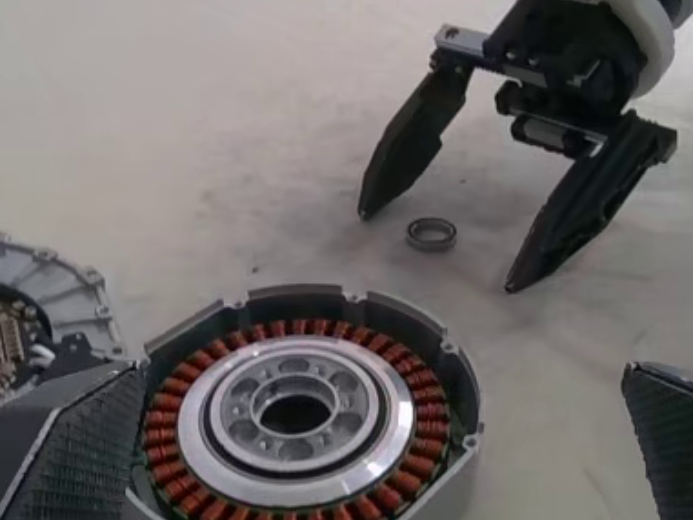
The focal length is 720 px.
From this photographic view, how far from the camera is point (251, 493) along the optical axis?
0.509ft

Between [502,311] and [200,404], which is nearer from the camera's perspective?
[200,404]

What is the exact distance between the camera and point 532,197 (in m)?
0.313

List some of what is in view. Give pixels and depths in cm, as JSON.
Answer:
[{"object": "motor housing", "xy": [302, 437], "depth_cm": 16.9}]

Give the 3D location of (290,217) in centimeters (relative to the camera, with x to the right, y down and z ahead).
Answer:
(-2.4, -1.8, 30.1)

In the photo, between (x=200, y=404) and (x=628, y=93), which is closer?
(x=200, y=404)

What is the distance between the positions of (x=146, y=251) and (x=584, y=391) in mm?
171

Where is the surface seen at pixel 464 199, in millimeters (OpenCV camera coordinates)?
(51, -26, 313)

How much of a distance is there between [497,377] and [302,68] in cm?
28.8

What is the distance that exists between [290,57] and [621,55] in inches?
10.13

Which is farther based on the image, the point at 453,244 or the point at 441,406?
the point at 453,244

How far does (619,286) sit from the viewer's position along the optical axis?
0.254 meters

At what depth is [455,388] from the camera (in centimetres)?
18.7

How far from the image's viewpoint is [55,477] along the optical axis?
0.225 feet

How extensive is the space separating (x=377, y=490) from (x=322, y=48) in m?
0.376

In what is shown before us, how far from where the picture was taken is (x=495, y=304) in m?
0.248

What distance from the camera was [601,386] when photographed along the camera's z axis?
8.37 inches

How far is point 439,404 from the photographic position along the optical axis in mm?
176
